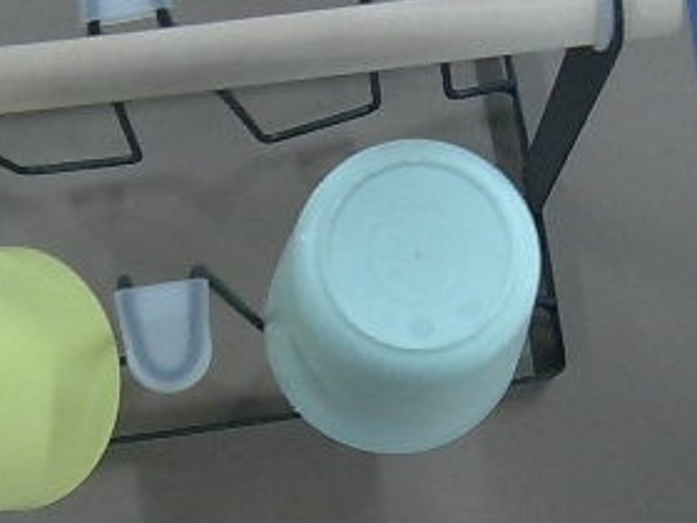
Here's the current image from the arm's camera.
Please work out how wide the cup seen at (404,285) is. Use cm.
5.9 cm.
how far away is the cup seen at (404,285) from the camera in this shot
Use cm.
26.1 cm.
